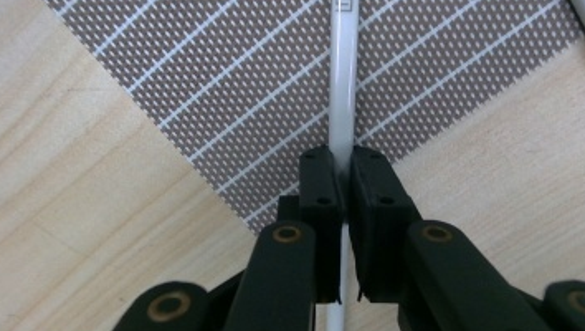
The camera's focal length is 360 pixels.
Query: Of point (445, 259) and point (352, 115), which lies nearer to the camera? Use a full sentence.
Result: Between point (445, 259) and point (352, 115), the one that comes first in depth is point (445, 259).
Query: Tell me the distance between the camera and point (561, 91). Tell me briefly.
Result: From the lens, point (561, 91) is about 9.6 centimeters away.
Query: Need depth of point (557, 2) from the camera. Tell me briefly.
Result: Point (557, 2) has a depth from the camera of 8.8 centimeters.
Query: How far apart, point to point, are point (415, 25) and the single white chopstick at pixel (342, 80)? Use a full sentence.
Result: Measured point to point, point (415, 25) and the single white chopstick at pixel (342, 80) are 2.4 centimeters apart.
